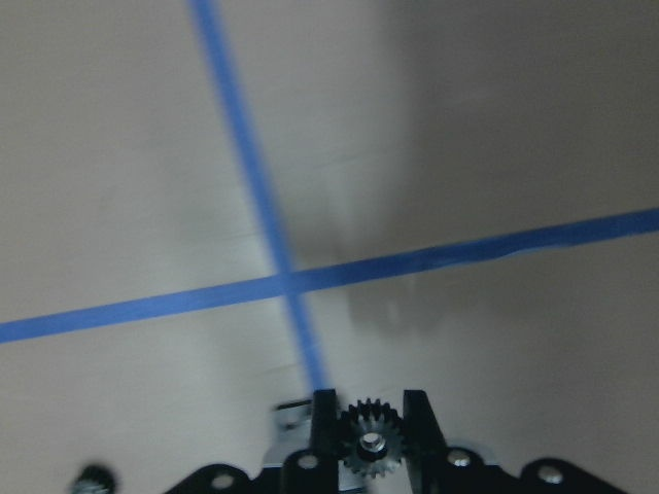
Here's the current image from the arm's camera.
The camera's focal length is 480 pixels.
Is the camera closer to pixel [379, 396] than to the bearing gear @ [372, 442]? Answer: no
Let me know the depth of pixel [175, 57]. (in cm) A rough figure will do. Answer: I'd say 19 cm.
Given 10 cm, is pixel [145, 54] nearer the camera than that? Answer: no
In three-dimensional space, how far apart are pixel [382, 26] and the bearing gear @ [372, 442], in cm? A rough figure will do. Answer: Just about 15 cm.
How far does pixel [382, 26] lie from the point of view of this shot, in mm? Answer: It's about 182 mm away.
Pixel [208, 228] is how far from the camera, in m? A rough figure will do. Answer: Approximately 0.20 m.
